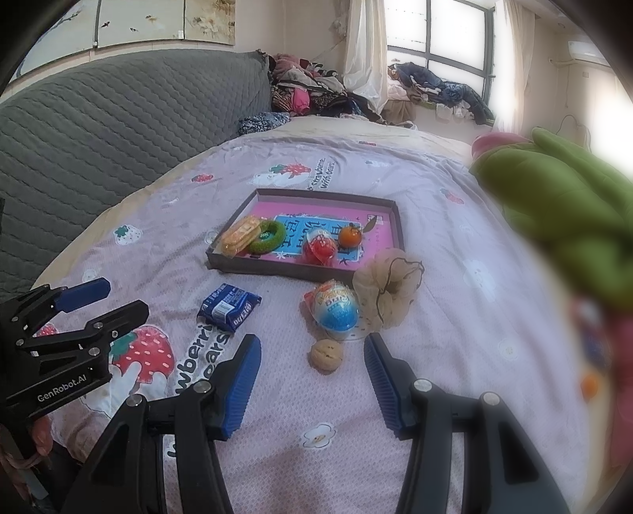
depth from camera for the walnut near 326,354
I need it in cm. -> The depth is 23.6 centimetres.
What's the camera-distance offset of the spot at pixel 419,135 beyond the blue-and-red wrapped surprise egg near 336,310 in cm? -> Roughly 92.5 centimetres.
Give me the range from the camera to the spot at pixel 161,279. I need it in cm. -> Close to 34.0 centimetres.
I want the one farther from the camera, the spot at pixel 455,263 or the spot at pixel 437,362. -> The spot at pixel 455,263, by depth.
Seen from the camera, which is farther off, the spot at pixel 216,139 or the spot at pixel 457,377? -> The farther one is the spot at pixel 216,139.
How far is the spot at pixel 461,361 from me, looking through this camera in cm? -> The camera is 23.8 centimetres from the spot at pixel 461,361.
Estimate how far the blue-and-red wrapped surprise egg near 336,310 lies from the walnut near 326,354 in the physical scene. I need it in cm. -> approx 4.7 centimetres
